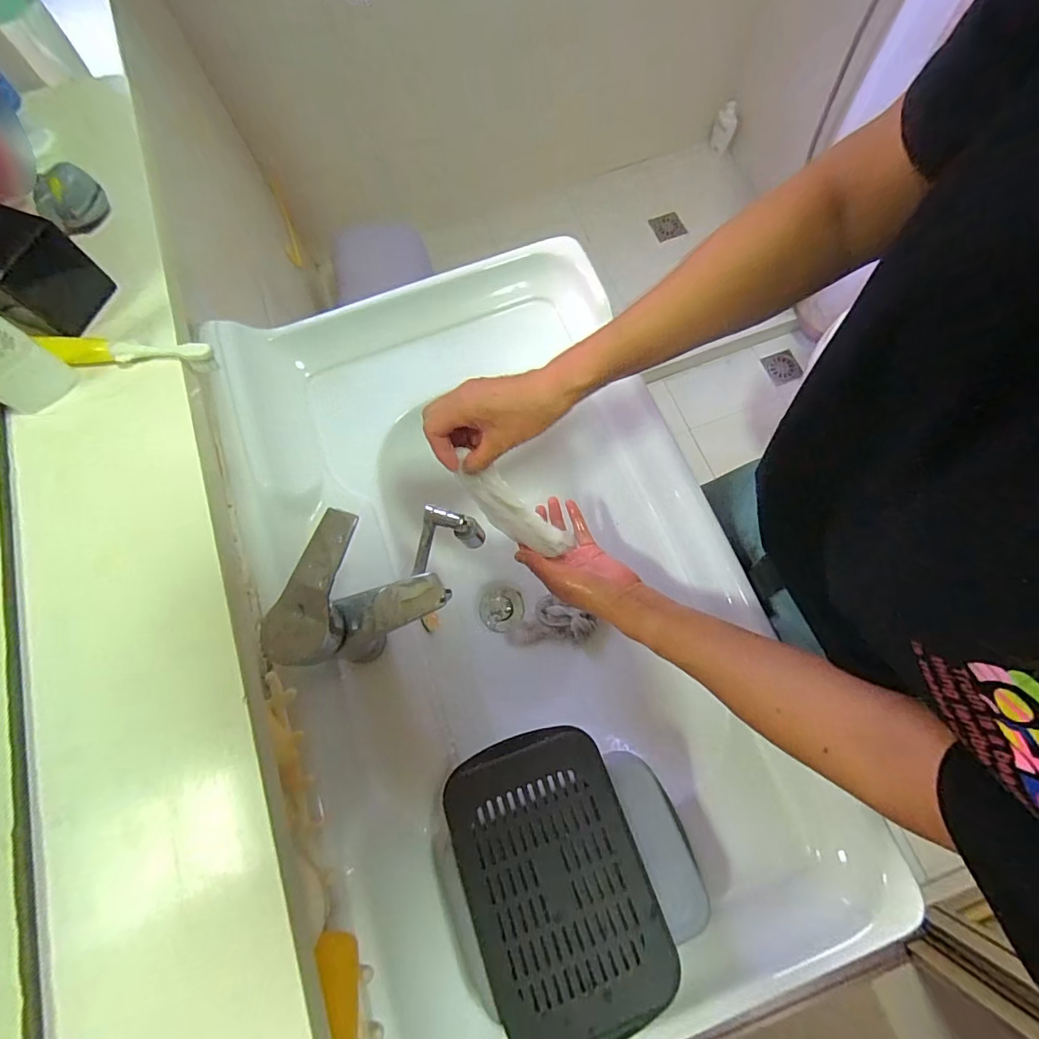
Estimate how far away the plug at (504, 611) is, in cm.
67.6
